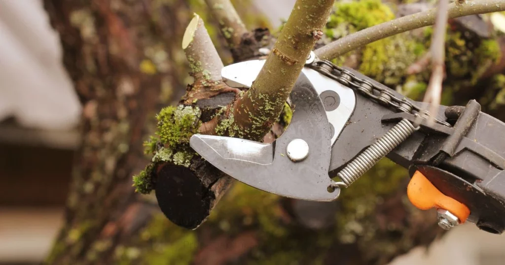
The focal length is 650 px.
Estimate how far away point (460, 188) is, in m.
0.342
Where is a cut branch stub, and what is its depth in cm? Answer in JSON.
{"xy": [194, 175], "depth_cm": 36.6}
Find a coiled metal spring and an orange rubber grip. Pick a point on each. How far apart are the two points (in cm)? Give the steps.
Coiled metal spring: pixel (375, 153), depth ≈ 34.9 cm
Orange rubber grip: pixel (433, 197), depth ≈ 35.4 cm
Offset across the image ≈ 4.1 cm
Depth offset = 35.4 - 34.9 = 0.5 cm
Distance = √(offset across the image² + depth offset²) = √(4.1² + 0.5²) = 4.1 cm
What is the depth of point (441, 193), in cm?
35.4
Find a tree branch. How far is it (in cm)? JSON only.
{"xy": [202, 63], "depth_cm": 39.2}
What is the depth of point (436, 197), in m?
0.354
